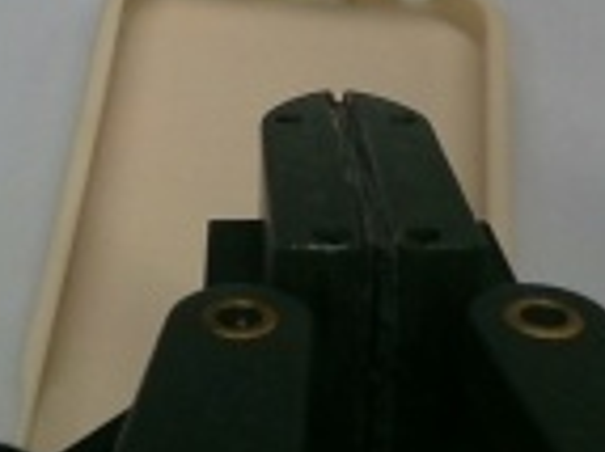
In the comparison between the spot at (404, 19) and the spot at (154, 314), the closer to the camera is the spot at (154, 314).
From where the picture was taken, the phone case seen at (184, 116) is about 7.4 inches away.
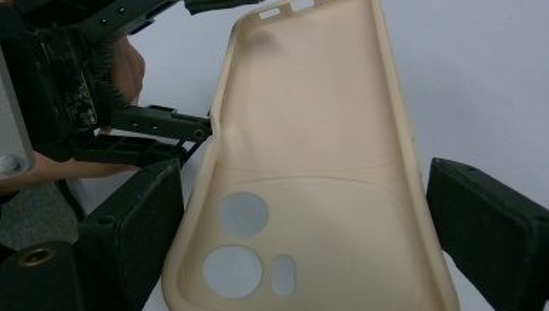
In the comparison between the case seen at (311, 161) and the spot at (158, 66), the closer to the camera is the case seen at (311, 161).
From where the picture was taken, the spot at (210, 226) is about 3.8 inches away.
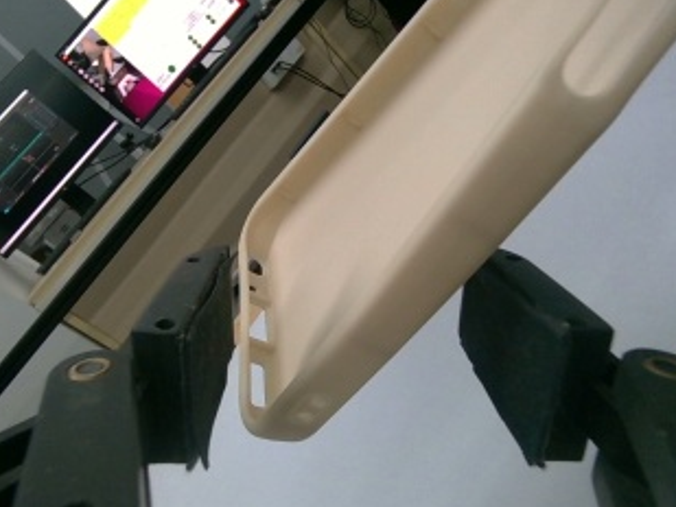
In the comparison between the spot at (5, 470) and the spot at (320, 36), the closer to the camera is the spot at (5, 470).
From where the picture was taken, the spot at (598, 81) is about 2.7 inches away.
